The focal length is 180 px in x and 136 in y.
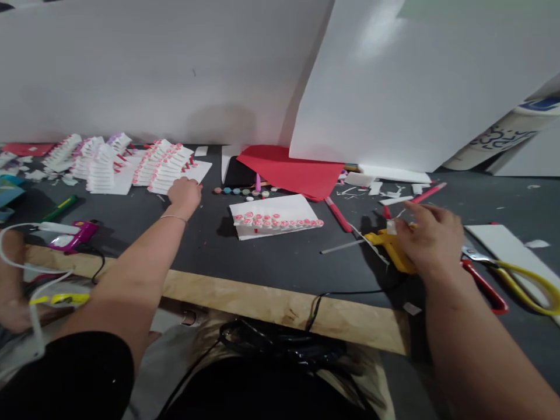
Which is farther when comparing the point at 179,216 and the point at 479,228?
the point at 479,228

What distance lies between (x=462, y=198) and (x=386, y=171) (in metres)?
0.175

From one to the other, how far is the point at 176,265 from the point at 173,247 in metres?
0.074

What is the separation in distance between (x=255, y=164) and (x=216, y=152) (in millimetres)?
175

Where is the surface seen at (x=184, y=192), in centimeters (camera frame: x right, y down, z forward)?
(-22.7, -5.6, 40.0)

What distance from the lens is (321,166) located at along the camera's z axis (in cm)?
54.9

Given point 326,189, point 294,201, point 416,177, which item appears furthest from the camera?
point 416,177

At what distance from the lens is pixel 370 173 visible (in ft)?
1.784

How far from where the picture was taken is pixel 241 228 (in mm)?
402

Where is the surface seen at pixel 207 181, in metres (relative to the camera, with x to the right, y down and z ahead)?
(-0.212, -0.111, 0.505)

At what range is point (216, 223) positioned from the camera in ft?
1.391

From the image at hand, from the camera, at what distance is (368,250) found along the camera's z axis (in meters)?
0.413

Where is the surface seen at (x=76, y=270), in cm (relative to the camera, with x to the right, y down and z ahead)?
(-46.1, 18.3, 32.3)

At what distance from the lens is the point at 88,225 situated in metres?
0.367

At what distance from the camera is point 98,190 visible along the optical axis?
452 mm

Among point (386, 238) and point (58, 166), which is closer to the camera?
point (386, 238)

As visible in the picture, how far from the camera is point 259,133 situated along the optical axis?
57.9cm

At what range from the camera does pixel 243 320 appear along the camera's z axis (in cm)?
37.3

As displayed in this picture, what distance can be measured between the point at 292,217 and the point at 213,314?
398 mm

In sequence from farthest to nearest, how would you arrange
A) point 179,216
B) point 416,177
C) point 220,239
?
point 416,177 → point 220,239 → point 179,216

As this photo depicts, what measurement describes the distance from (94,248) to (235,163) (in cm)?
46.5

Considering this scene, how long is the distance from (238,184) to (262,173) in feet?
0.258

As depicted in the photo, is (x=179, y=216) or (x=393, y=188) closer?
(x=179, y=216)
